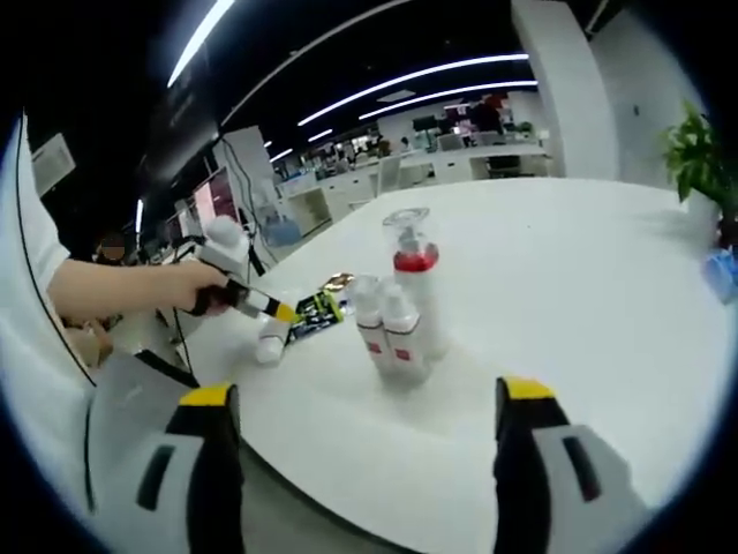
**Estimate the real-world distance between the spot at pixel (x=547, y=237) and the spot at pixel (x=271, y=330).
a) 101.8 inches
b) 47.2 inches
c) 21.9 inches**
c

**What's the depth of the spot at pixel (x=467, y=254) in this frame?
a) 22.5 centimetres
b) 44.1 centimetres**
b

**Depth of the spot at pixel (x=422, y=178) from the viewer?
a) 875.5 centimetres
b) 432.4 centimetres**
b

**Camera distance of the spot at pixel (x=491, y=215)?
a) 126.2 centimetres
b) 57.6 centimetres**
b

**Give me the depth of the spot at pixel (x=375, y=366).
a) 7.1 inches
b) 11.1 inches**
b

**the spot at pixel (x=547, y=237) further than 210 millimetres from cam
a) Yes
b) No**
a

